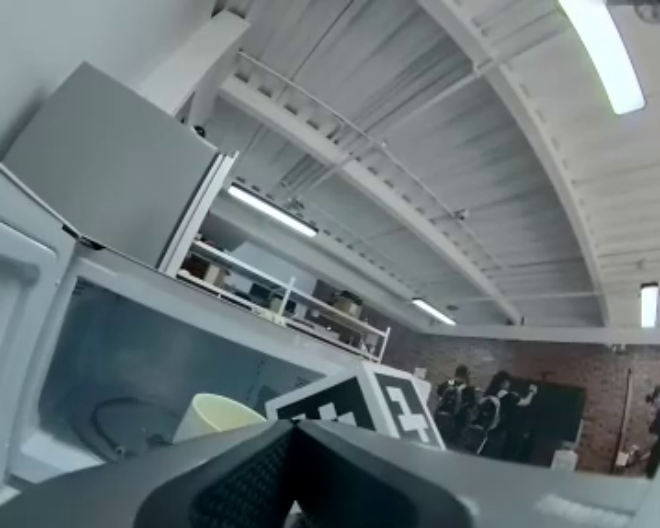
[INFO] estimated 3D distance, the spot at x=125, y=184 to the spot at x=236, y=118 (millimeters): 2074
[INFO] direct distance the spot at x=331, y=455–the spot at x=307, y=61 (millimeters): 2106
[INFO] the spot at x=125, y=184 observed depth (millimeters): 539
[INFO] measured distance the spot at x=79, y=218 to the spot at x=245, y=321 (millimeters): 541
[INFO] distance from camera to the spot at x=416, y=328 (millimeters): 4356
